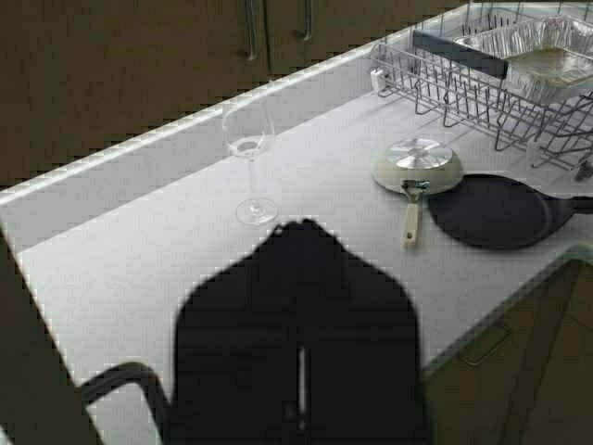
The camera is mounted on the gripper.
Estimate depth: the spot at 145,273. A rough figure will do. Use a full sentence.
Answer:
Relative to the camera, the spot at 145,273 sits at a depth of 0.85 m.
0.6 m — is the spot at 137,327 closer than that to the camera? True or false?
Answer:
False.
which is deeper the spot at 241,235 or the spot at 142,327
Use a full sentence.
Answer:
Of the spot at 241,235 and the spot at 142,327, the camera is farther from the spot at 241,235.
Depth of the spot at 123,293 from the viewer? A rough figure will do. Use a full sentence.
Answer:
The distance between the lens and the spot at 123,293 is 0.82 m.
Depth to the spot at 131,291, please. A rough figure will do. Use a full sentence.
Answer:
The spot at 131,291 has a depth from the camera of 0.83 m.
Roughly how far is the spot at 142,327 from the spot at 241,235 in the actual scene? A rough figure will do. Use a full sentence.
Answer:
In the real scene, the spot at 142,327 and the spot at 241,235 are separated by 0.21 m, point to point.
Can you tell how far the spot at 77,361 is from the camera? A rough figure will do. Use a full sentence.
Answer:
The z-distance from the camera to the spot at 77,361 is 0.74 m.
